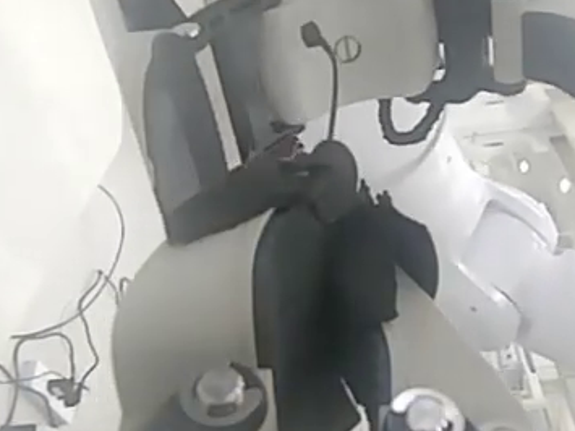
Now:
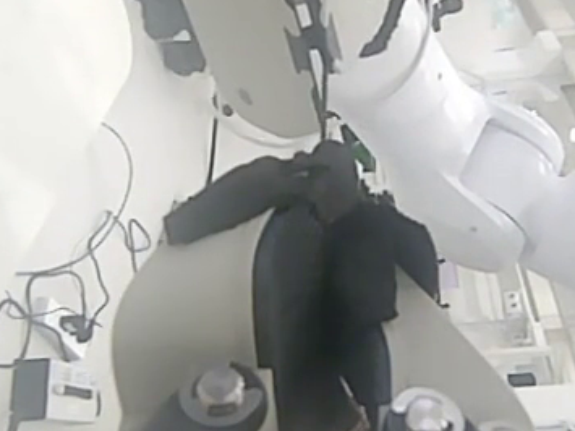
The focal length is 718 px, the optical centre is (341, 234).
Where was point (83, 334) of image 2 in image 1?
[71, 398]
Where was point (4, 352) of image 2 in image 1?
out of view
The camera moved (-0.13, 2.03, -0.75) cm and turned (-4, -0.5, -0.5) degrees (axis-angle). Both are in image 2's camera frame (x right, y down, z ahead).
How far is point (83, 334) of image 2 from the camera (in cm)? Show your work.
In image 1: (71, 398)
Lens distortion: small
Corrected for the turn = (71, 398) rotated by (4, 0.5, 0.5) degrees = (80, 343)
Disparity in y = 343 - 334 = 9 px, too small to triangulate
Depth by eye ≈ 174.2 cm
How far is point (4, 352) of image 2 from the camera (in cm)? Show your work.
In image 1: out of view, so can't triangulate
Depth by eye ≈ 152.4 cm
